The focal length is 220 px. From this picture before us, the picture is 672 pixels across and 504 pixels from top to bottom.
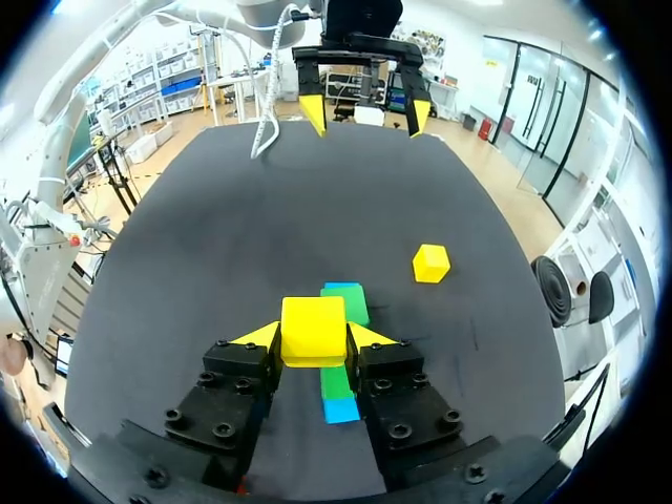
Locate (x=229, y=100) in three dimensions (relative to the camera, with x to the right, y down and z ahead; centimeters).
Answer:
(-161.2, -251.9, 304.6)

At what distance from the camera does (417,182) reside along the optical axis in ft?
1.164

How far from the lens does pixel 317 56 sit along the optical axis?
158 millimetres

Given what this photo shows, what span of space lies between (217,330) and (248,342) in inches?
4.97

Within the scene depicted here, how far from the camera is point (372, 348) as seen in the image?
7.8 centimetres

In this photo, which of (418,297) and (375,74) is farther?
(375,74)

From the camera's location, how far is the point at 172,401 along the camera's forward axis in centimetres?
12.7

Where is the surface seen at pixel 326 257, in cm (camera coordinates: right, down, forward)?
(0.5, 1.5, 24.2)

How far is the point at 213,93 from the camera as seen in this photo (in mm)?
1608

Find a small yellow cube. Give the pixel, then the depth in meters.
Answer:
(313, 329), 0.100 meters

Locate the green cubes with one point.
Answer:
[348,305]

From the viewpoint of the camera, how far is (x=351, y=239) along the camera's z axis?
0.856 ft

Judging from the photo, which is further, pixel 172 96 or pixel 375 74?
pixel 172 96

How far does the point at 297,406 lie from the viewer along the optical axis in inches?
5.63

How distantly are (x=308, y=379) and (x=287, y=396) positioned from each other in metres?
0.023

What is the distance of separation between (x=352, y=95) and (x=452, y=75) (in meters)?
2.331

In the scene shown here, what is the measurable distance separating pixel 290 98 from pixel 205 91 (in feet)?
5.211

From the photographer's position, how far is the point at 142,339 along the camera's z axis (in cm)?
16.0

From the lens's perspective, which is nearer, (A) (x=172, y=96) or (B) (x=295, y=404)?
(B) (x=295, y=404)
